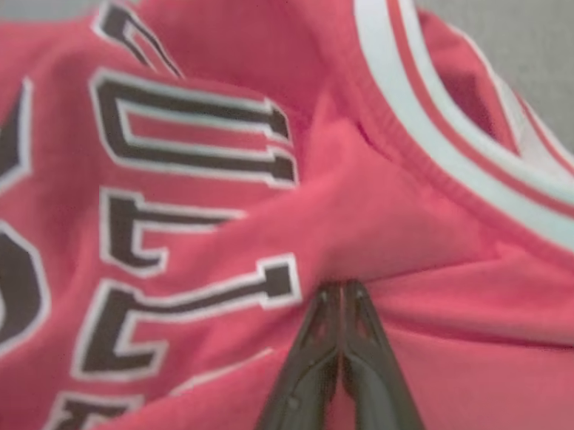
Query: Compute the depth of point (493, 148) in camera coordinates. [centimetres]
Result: about 9.8 centimeters
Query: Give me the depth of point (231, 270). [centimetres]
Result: about 10.2 centimeters
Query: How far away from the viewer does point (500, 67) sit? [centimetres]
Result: about 14.6 centimeters
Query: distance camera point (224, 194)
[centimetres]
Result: about 11.5 centimeters
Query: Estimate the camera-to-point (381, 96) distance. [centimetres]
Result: about 10.8 centimeters
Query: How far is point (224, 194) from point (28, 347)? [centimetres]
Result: about 6.2 centimeters
